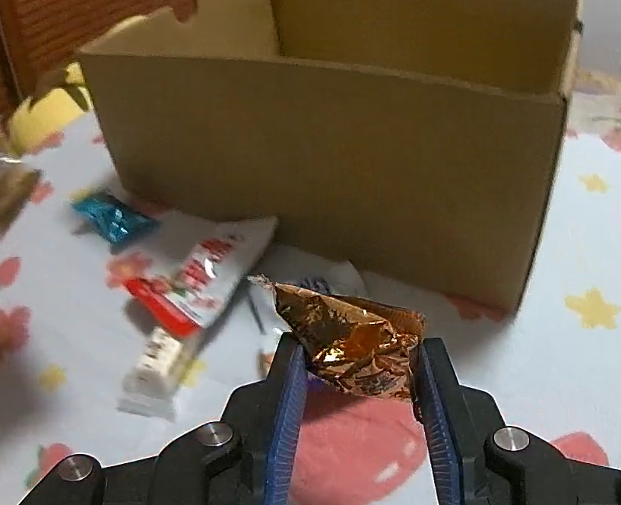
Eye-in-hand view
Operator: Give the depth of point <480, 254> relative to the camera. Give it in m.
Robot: around 0.209 meters
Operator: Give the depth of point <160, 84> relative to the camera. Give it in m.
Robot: around 0.243 meters
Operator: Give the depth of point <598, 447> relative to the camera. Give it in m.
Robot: around 0.164 meters
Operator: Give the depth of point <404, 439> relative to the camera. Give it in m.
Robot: around 0.187 meters
